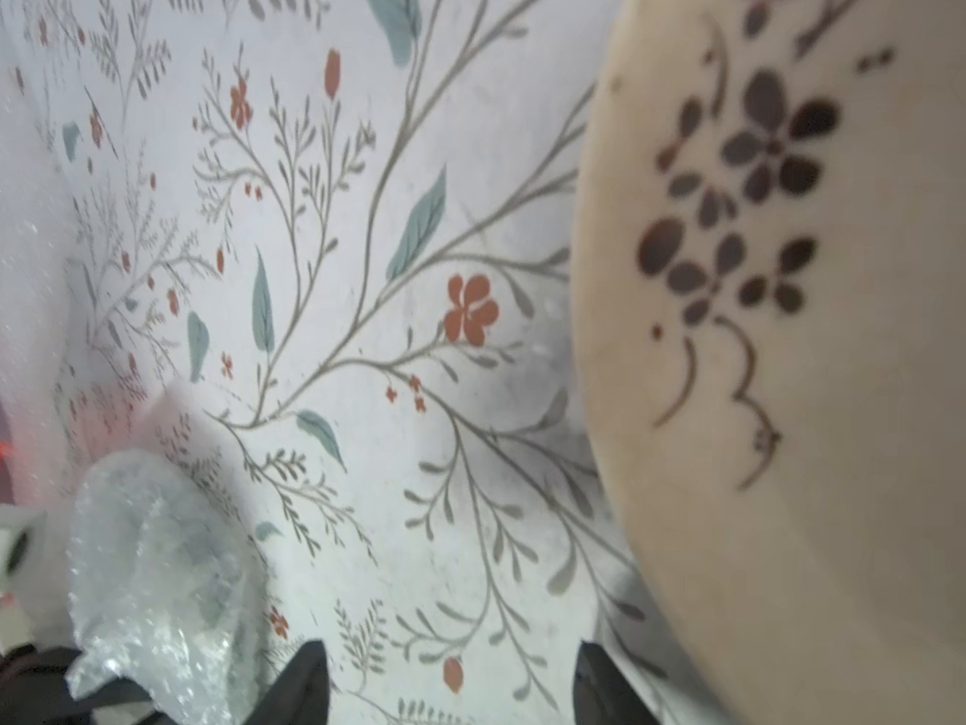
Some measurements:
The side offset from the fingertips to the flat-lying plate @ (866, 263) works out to 0.052 metres right.
